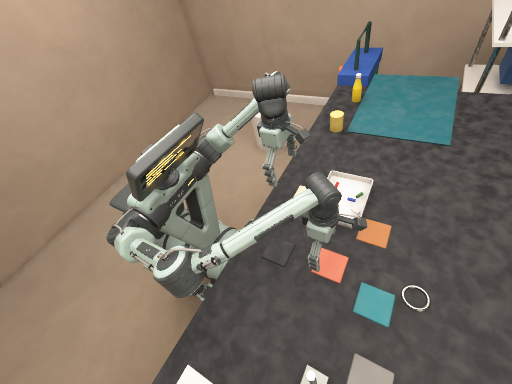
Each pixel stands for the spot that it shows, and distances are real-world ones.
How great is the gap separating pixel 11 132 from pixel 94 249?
3.315 feet

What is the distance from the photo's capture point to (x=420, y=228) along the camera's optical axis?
31.28 inches

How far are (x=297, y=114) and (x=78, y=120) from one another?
2.025m

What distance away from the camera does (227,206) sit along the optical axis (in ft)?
6.591

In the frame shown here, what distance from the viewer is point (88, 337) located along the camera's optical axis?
60.64 inches

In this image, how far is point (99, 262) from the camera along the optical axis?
1902 millimetres

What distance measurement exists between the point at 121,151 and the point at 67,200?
648 mm

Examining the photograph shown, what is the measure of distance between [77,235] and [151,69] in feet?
5.707

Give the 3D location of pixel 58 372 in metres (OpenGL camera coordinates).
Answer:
(-1.139, -1.041, -1.442)

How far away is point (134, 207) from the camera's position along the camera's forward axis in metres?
0.782

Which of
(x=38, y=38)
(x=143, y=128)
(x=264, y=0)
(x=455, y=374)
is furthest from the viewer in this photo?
(x=143, y=128)

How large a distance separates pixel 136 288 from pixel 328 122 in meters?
1.603

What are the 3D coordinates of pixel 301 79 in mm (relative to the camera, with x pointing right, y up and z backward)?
(481, 1189, -2642)

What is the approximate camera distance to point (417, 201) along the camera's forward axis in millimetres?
859

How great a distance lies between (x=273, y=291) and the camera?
759 millimetres

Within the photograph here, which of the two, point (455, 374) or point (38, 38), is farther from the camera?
point (38, 38)

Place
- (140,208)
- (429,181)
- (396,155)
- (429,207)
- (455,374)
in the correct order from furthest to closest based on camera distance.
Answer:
(396,155) → (429,181) → (429,207) → (140,208) → (455,374)

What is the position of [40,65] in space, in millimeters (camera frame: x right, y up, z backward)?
(-1563, 917, -1813)

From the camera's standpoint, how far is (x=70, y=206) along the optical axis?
7.293 ft

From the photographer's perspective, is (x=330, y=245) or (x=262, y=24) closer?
(x=330, y=245)

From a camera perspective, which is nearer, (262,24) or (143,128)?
(262,24)

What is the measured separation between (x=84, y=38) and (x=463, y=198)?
8.793 ft

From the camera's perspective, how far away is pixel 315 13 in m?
2.137
